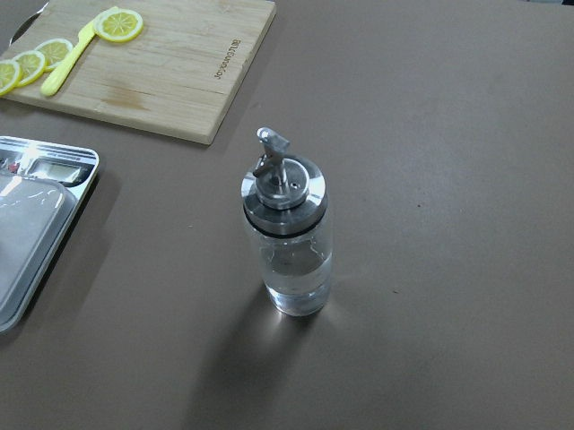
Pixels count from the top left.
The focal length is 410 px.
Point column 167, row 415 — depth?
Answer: About 342 millimeters.
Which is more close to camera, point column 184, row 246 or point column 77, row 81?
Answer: Point column 184, row 246.
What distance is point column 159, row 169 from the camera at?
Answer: About 462 millimeters.
